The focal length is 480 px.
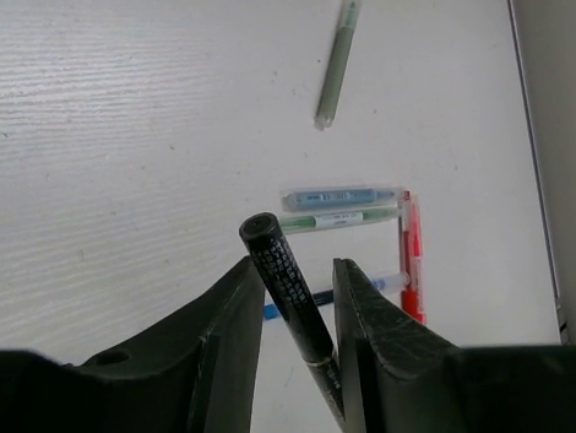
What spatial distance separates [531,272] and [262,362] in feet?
1.299

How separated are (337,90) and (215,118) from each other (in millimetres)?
103

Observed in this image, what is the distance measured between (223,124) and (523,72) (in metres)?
0.461

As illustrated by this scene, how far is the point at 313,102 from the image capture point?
34.3 cm

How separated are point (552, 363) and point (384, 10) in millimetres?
417

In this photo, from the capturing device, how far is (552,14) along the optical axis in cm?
58.6

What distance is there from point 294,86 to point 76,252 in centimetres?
17.9

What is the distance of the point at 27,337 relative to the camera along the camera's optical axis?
224mm

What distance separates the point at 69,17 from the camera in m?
0.242

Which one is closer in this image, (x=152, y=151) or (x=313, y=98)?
(x=152, y=151)

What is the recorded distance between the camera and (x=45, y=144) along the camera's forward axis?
0.764ft

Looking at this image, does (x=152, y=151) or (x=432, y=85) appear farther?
(x=432, y=85)

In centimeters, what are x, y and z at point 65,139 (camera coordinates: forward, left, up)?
(23.9, 10.8, 3.8)

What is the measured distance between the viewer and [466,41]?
48.6 cm

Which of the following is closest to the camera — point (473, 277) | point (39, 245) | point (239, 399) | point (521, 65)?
point (239, 399)

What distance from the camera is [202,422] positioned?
0.071 metres

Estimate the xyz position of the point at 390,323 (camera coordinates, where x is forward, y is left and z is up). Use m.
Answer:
(0.090, -0.019, -0.020)

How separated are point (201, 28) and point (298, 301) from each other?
222 mm

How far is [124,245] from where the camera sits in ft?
0.833

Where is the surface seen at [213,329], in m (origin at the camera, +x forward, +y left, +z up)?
(0.090, 0.014, -0.021)

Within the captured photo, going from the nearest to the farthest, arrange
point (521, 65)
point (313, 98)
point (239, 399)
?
point (239, 399)
point (313, 98)
point (521, 65)

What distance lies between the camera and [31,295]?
22.6cm

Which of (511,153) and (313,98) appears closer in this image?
(313,98)
